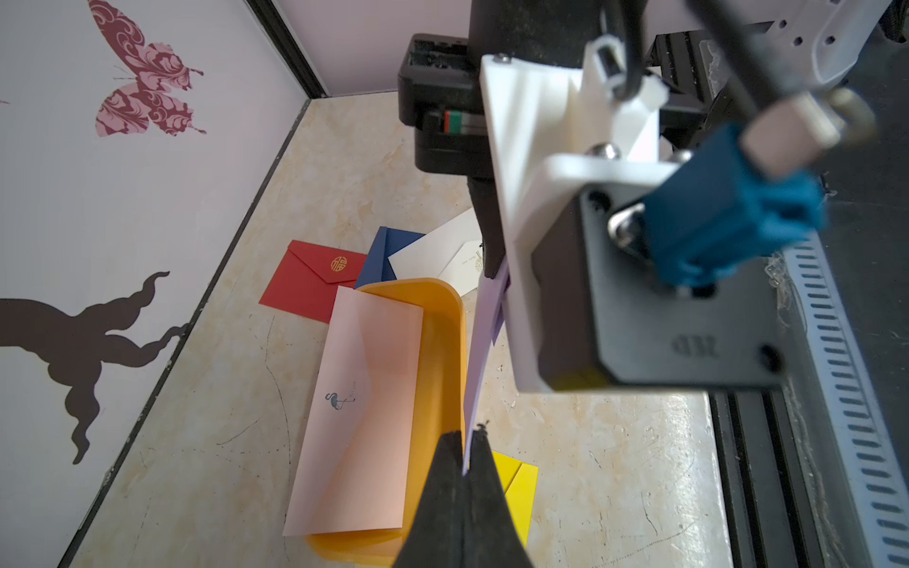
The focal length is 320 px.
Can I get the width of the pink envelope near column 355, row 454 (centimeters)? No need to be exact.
11
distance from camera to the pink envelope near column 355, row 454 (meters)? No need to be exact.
0.31
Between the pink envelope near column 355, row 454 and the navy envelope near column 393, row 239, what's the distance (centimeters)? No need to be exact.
28
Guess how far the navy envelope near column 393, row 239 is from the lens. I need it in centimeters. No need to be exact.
49
